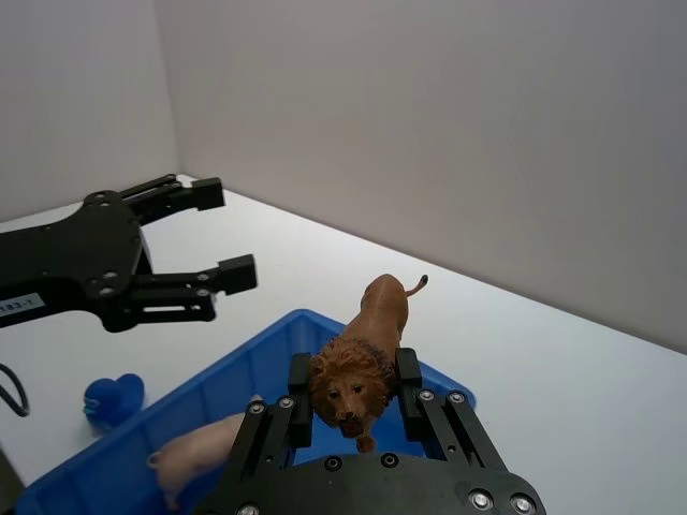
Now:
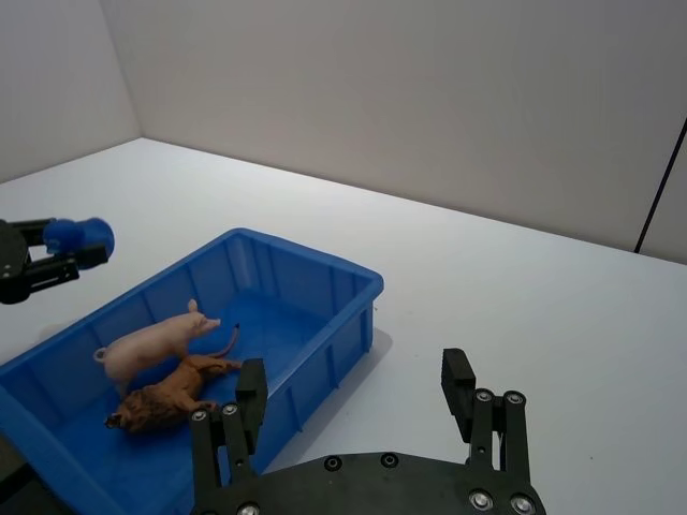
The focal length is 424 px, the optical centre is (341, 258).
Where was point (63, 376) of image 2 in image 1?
[107, 483]
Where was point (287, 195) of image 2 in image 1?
[336, 258]
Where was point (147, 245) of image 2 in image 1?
hidden
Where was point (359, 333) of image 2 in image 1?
hidden
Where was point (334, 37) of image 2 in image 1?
[406, 104]
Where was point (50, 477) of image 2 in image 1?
out of view
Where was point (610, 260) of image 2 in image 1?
out of view
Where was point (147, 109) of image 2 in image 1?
[192, 148]
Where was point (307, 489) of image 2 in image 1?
on the gripper
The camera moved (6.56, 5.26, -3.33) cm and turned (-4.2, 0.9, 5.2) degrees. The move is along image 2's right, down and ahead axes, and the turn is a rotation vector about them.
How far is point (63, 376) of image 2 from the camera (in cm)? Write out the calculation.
Same point in image 1: (107, 483)
Lens distortion: small
Without the rotation = (107, 483) rotated by (4.2, -0.9, -5.2) degrees = (127, 466)
Disparity in y = 466 - 376 = 90 px
Pixels from centre = 466 - 258 = 208 px
Depth = (focal length * move down - pixels from centre * move ahead) / disparity = (424 * 5.26 - 208 * (-3.33)) / 90 = (2230.24 - (-692.64)) / 90 = 2922.88 / 90 = 32.5 cm
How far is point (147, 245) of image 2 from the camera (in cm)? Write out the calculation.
Same point in image 1: hidden, so can't triangulate
Depth ≈ 56.2 cm
